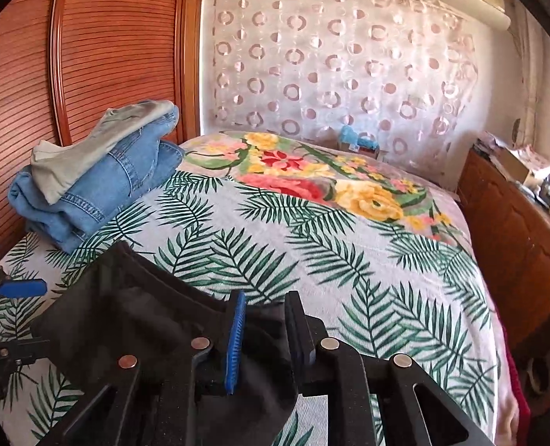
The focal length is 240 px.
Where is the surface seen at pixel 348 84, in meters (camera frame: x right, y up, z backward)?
(0.593, 1.113, -1.665)

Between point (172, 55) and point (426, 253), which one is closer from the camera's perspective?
point (426, 253)

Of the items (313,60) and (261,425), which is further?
(313,60)

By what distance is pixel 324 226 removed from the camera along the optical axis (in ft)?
1.085

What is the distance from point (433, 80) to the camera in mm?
1349

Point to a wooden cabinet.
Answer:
[520,236]

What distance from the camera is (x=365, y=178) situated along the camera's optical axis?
111.7 centimetres

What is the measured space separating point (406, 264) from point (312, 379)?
0.270 meters

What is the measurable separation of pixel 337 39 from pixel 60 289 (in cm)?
212.3

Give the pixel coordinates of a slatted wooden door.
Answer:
[11,89]

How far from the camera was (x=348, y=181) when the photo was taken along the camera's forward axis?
104.0 cm

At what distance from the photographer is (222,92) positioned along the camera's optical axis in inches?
79.86

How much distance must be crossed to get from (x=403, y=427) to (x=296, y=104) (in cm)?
214.3

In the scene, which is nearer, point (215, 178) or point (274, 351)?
point (274, 351)

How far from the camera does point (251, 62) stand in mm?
1795

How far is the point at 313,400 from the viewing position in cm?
14.8

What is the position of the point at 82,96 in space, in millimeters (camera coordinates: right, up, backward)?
(-707, 498, -608)

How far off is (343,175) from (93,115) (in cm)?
111.8

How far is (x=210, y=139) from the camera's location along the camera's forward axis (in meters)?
1.306
